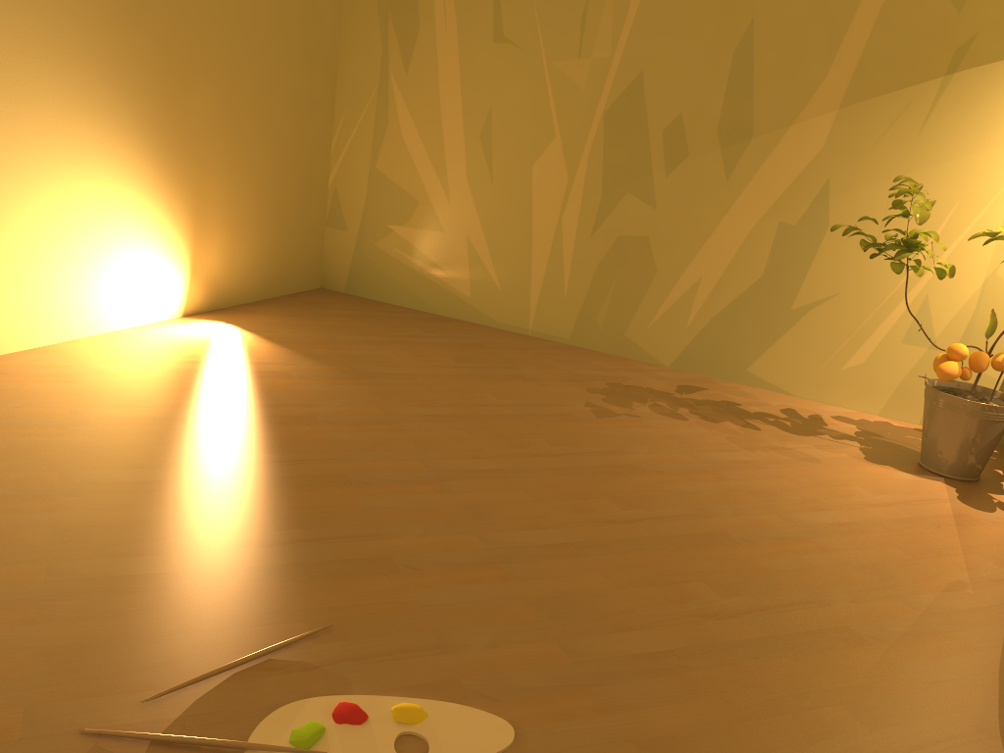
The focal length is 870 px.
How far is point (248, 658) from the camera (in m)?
1.31
